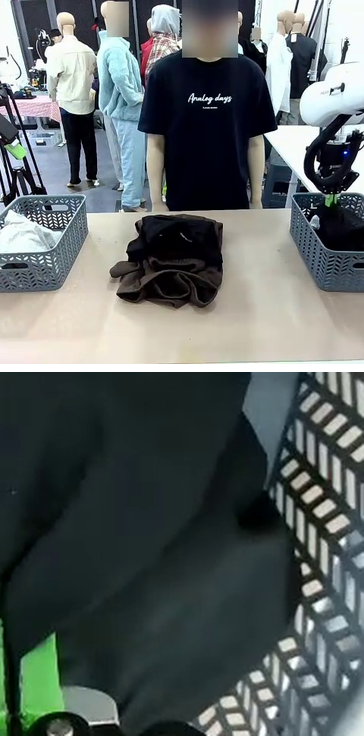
Q: Need depth of the spot at (340, 506) from the camera.
(A) 26.9 centimeters
(B) 50.7 centimeters
A: A
Q: What is the distance between the spot at (300, 442) and the spot at (340, 506), measured point to point?
(A) 2.9 centimeters
(B) 4.6 centimeters
A: B
Q: More than 36 centimeters between the camera and the spot at (80, 587)?
(A) No
(B) Yes
A: A
Q: Report the point-to-point distance between the spot at (109, 579) and the spot at (332, 386).
(A) 47.8 centimeters
(B) 28.1 centimeters
(C) 16.6 centimeters
A: C
Q: I'd like the distance from the camera to the spot at (58, 392).
(A) 15.2 centimeters
(B) 26.3 centimeters
(C) 78.7 centimeters
(D) 45.5 centimeters
A: A
Q: please estimate depth for the spot at (300, 442)
(A) 147.4 centimeters
(B) 51.0 centimeters
(C) 86.7 centimeters
(D) 30.0 centimeters
A: D
Q: Pick the farther one: the spot at (109, 579) or the spot at (332, 386).
(A) the spot at (109, 579)
(B) the spot at (332, 386)
A: B
